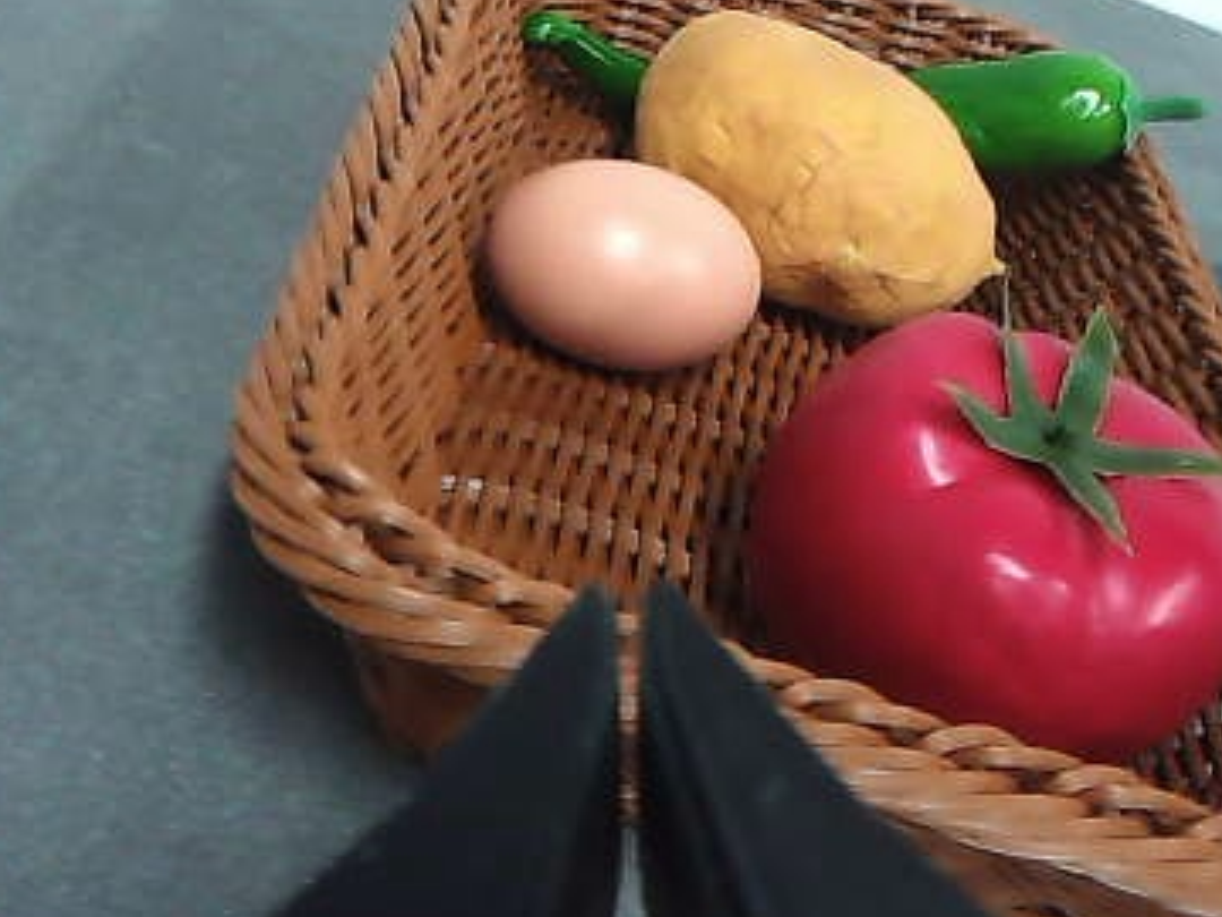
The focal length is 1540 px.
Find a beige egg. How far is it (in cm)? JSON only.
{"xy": [622, 263], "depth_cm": 31.1}
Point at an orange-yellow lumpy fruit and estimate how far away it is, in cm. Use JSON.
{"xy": [826, 164], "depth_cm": 34.5}
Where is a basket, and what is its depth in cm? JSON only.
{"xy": [412, 253], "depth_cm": 27.2}
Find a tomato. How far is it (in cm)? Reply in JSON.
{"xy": [1003, 534], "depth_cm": 23.6}
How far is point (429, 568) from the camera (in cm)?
19.7
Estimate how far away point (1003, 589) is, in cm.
23.3
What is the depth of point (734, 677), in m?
0.104
